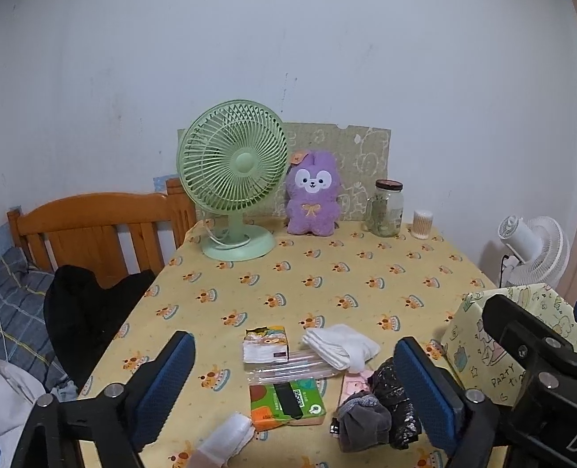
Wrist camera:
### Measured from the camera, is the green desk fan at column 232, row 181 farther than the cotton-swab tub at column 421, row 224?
no

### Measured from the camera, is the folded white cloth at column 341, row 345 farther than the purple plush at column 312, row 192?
no

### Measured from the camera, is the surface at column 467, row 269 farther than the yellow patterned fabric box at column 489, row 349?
yes

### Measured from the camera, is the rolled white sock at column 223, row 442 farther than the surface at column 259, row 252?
no

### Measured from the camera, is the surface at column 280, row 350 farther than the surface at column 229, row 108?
no

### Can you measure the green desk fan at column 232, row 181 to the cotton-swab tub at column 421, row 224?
50.2 centimeters

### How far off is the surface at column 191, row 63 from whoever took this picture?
62.1 centimeters

